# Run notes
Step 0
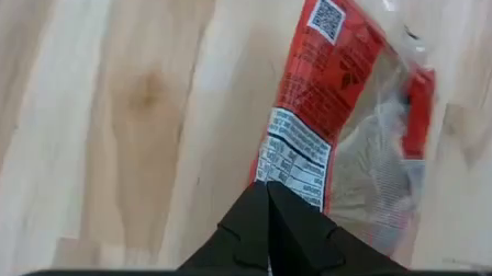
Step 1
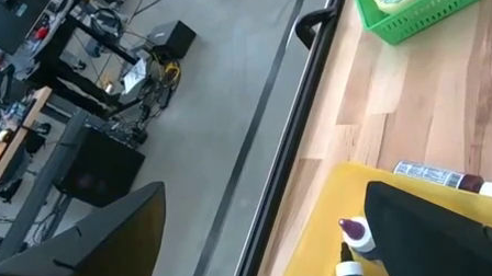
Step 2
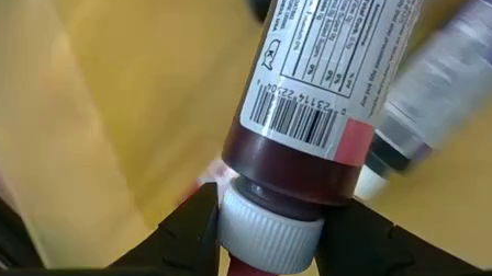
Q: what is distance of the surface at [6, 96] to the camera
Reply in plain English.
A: The z-distance from the camera to the surface at [6, 96] is 23 cm.
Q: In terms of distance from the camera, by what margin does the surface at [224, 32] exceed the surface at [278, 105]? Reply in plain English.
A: With the surface at [278, 105] set to zero depth, the surface at [224, 32] sits at 11 cm.
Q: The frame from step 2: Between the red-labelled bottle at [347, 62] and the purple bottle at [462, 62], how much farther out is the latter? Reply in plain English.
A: Taking the red-labelled bottle at [347, 62] as the reference, the purple bottle at [462, 62] is farther away by 6 cm.
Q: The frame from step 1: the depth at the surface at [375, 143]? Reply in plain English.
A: The surface at [375, 143] sits 46 cm from the camera.
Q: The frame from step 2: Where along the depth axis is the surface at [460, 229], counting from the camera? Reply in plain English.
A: The surface at [460, 229] sits 19 cm from the camera.
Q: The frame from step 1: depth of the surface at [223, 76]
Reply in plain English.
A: The z-distance from the camera to the surface at [223, 76] is 255 cm.
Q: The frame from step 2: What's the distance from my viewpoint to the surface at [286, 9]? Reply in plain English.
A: From the lens, the surface at [286, 9] is about 8 cm away.
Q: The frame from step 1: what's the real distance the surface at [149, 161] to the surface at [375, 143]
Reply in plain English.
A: The vector from the surface at [149, 161] to the surface at [375, 143] has a length of 242 cm.
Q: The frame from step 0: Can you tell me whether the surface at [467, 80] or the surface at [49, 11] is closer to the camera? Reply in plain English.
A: Comparing how far the surface at [467, 80] and the surface at [49, 11] are from the camera, the nearer is the surface at [49, 11].
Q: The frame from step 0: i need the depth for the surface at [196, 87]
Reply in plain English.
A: The camera is separated from the surface at [196, 87] by 16 cm.
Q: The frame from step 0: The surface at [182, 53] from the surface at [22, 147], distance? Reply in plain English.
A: Measured in 3D, the distance from the surface at [182, 53] to the surface at [22, 147] is 8 cm.
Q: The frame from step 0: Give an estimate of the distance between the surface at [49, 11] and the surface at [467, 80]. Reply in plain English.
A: The estimated distance from the surface at [467, 80] to the surface at [49, 11] is 21 cm.
